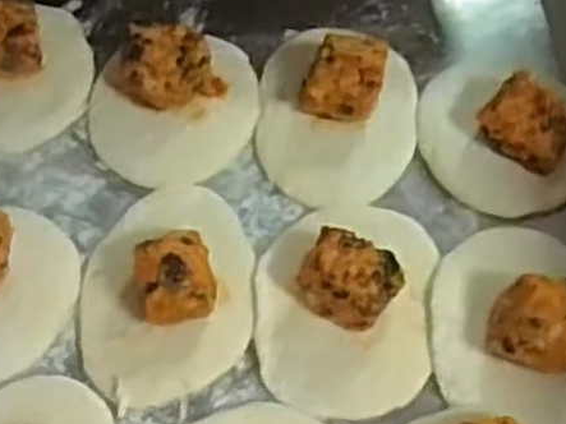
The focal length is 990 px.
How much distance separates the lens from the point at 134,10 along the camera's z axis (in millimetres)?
561

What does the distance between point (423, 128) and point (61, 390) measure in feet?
0.732

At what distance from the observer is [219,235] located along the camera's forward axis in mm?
481

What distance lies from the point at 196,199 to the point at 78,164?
0.217 feet

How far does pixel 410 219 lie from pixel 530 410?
0.109 meters

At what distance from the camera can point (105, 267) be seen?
18.61 inches

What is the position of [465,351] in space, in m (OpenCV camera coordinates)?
(0.082, 0.063, 0.456)

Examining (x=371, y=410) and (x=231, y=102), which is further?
(x=231, y=102)

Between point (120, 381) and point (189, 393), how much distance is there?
0.032 meters

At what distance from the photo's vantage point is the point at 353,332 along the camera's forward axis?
45.4cm

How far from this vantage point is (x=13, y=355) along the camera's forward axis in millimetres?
448

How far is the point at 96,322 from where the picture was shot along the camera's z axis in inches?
18.04

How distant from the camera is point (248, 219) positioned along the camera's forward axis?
49.5 cm

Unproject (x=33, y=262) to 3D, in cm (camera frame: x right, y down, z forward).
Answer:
(-11.9, 2.4, 46.7)

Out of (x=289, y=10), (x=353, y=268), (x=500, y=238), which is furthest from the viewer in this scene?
(x=289, y=10)

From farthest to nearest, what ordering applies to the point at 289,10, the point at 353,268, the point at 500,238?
the point at 289,10 > the point at 500,238 > the point at 353,268

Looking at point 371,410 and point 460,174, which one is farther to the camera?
point 460,174

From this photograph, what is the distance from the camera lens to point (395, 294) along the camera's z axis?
44.9 cm

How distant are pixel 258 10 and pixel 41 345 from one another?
8.96 inches

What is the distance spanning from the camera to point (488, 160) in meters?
0.506

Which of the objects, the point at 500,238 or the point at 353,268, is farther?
the point at 500,238

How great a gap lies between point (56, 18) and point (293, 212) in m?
0.170

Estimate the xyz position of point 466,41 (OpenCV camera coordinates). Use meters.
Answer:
(0.096, -0.089, 0.553)
